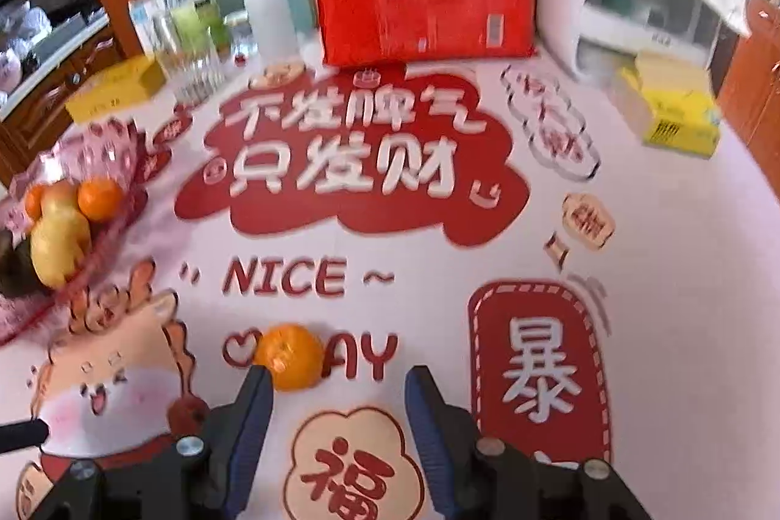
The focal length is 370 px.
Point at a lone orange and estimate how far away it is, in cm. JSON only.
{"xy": [289, 356], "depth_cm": 20.3}
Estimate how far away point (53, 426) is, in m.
0.225
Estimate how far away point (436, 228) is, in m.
0.273
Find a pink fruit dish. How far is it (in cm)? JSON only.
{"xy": [93, 151], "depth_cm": 34.0}
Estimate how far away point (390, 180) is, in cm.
30.6
